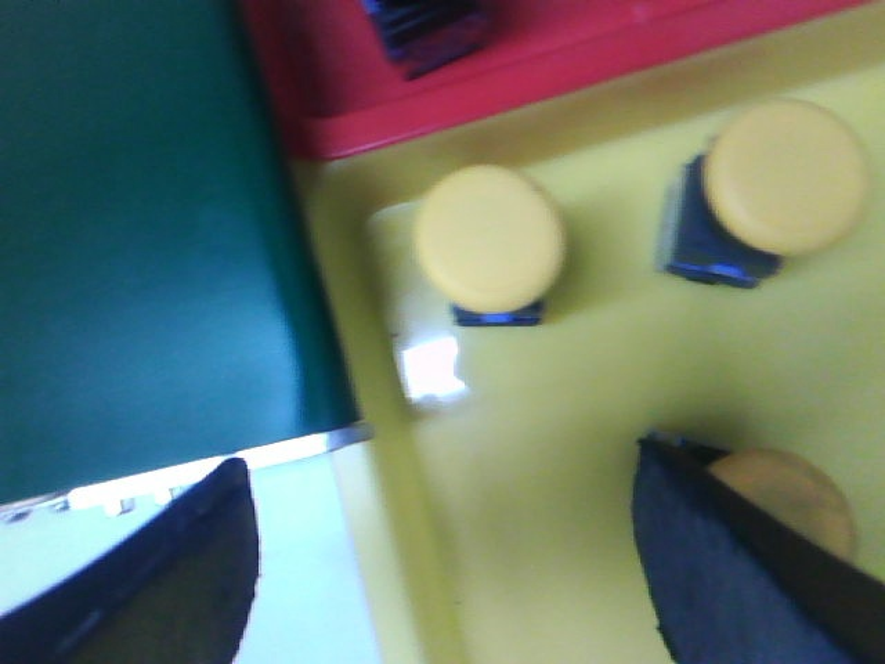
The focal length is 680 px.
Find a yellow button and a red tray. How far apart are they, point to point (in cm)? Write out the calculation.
Yellow button: at (784, 169), depth ≈ 16.6 cm
Red tray: at (342, 103), depth ≈ 25.3 cm
Gap across the image ≈ 12.7 cm
Depth gap = 25.3 − 16.6 = 8.7 cm
Distance = √(gap across the image² + depth gap²) = √(12.7² + 8.7²) = 15.4 cm
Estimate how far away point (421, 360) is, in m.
0.246
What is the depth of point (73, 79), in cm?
19.2
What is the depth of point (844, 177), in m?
0.164
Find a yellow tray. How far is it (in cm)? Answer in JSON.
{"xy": [487, 494], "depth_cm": 24.1}
